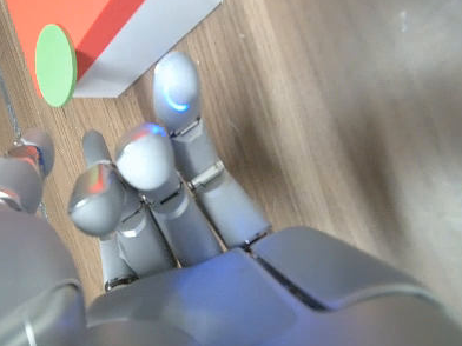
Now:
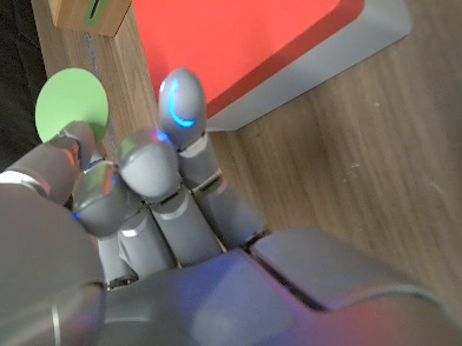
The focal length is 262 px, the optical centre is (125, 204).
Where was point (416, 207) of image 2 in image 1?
[227, 144]
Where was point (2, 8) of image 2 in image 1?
out of view
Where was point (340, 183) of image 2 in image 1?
hidden
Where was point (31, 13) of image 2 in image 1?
out of view
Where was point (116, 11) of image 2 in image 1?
out of view
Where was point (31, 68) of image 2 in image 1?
out of view
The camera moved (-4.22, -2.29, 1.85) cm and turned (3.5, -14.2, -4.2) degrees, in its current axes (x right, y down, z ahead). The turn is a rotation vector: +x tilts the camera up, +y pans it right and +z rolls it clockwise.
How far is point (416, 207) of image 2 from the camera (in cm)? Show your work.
Match in image 1: (227, 144)
Lens distortion: small
Without the rotation = (227, 144) rotated by (-3.5, 14.2, 4.2) degrees = (314, 164)
Disparity in x = 314 - 416 = -102 px
Pixels from centre = 314 - 125 = 189 px
Depth = (focal length * move right - pixels from centre * move ahead) / disparity = (262 * (-4.22) - 189 * 1.85) / (-102) = (-1105.64 - 349.65) / (-102) = -1455.29 / (-102) = 14.3 cm
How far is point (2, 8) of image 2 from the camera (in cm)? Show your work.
Match in image 1: out of view, so can't triangulate
Depth by eye ≈ 69.0 cm
